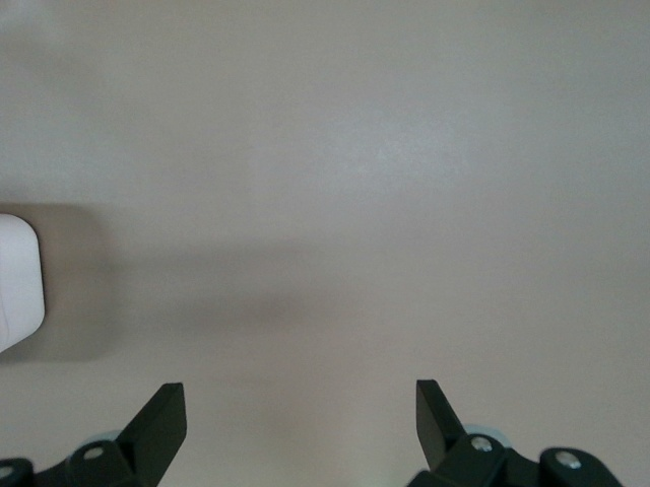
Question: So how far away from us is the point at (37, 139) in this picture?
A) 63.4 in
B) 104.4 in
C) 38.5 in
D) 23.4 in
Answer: D

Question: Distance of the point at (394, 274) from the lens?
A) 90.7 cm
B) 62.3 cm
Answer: B

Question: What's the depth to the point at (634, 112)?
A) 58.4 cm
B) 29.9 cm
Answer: A

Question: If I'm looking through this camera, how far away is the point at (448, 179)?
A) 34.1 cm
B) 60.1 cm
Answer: B

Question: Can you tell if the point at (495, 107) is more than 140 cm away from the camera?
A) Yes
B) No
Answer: B

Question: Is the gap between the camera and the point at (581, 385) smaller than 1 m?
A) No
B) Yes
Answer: B

